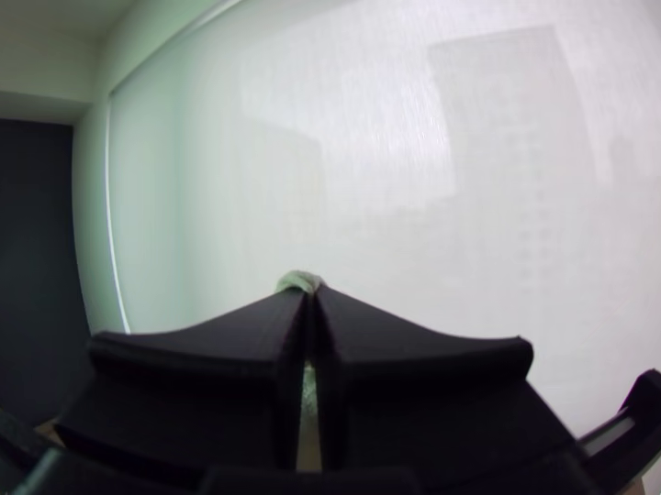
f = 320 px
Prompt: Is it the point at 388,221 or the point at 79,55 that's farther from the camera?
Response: the point at 79,55

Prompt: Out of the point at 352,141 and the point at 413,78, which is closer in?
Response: the point at 413,78

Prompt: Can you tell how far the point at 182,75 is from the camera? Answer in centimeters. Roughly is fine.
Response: approximately 72cm

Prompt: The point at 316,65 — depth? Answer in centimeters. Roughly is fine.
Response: approximately 53cm

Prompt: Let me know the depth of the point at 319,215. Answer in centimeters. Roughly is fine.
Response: approximately 57cm

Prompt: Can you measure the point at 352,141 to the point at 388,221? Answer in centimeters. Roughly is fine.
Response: approximately 15cm

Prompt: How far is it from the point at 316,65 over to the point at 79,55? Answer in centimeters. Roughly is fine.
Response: approximately 138cm

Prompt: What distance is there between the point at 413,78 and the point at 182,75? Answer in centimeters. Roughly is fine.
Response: approximately 65cm

